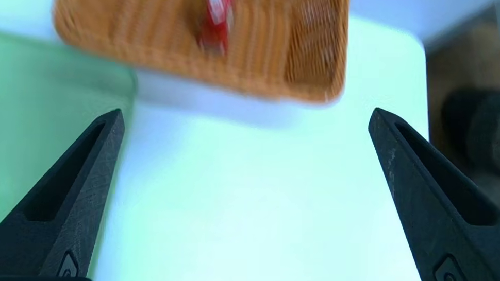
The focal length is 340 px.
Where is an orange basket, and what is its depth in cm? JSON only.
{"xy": [128, 10], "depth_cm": 41.0}
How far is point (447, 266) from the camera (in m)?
0.077
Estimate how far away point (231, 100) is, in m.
0.419
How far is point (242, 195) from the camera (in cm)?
38.8
